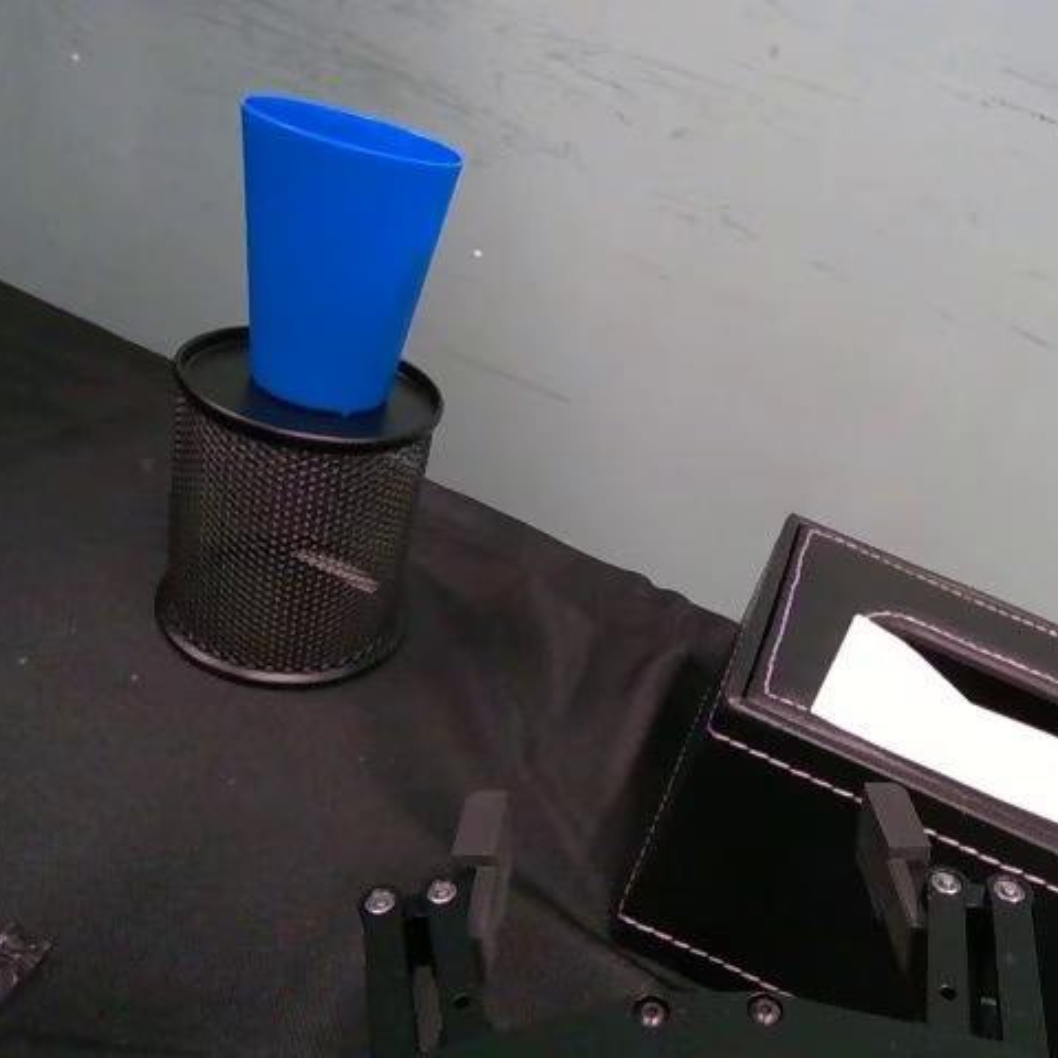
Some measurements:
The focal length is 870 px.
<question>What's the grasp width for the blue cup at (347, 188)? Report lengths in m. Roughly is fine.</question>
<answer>0.05</answer>
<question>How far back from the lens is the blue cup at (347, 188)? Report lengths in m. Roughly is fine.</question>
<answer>0.23</answer>
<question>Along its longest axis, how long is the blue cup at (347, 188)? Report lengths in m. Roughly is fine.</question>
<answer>0.09</answer>
